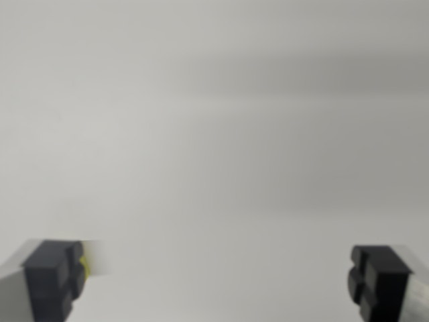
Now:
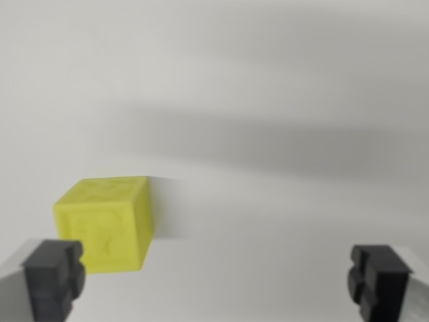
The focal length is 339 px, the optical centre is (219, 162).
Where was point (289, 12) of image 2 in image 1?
[140, 143]
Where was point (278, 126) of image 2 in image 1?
[149, 201]
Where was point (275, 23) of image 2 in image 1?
[133, 149]
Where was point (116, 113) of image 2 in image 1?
[57, 209]
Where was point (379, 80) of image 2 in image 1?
[198, 168]
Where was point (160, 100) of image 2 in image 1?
[80, 198]
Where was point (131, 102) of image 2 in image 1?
[65, 202]
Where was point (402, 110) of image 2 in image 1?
[215, 181]
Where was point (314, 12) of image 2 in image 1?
[153, 141]
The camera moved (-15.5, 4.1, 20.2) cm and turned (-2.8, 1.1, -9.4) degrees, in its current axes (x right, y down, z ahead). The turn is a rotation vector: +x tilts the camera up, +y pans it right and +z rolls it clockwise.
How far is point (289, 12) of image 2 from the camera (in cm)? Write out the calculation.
In image 1: (140, 143)
Lens distortion: small
With the camera's turn undone = (140, 143) rotated by (2.8, -1.1, 9.4) degrees = (138, 113)
Disparity in x = 138 - 289 = -151 px
Pixels from centre = 138 - 219 = -81 px
Depth = (focal length * move right - pixels from centre * move ahead) / disparity = (339 * (-15.5) - (-81) * 20.2) / (-151) = (-5254.5 - (-1636.2)) / (-151) = -3618.3 / (-151) = 24.0 cm
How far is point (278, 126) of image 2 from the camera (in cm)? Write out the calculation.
In image 1: (149, 201)
Lens distortion: small
With the camera's turn undone = (149, 201) rotated by (2.8, -1.1, 9.4) degrees = (138, 172)
Disparity in x = 138 - 278 = -140 px
Pixels from centre = 138 - 219 = -81 px
Depth = (focal length * move right - pixels from centre * move ahead) / disparity = (339 * (-15.5) - (-81) * 20.2) / (-140) = (-5254.5 - (-1636.2)) / (-140) = -3618.3 / (-140) = 25.8 cm
